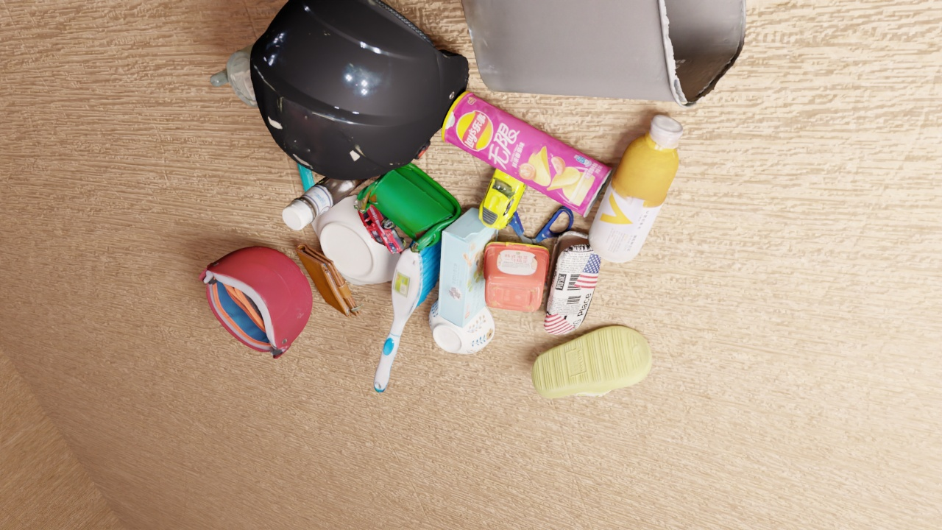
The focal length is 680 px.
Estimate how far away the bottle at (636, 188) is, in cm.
80.3
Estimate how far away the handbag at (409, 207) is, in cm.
96.7
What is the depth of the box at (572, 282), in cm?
92.8
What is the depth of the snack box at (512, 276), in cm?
93.6
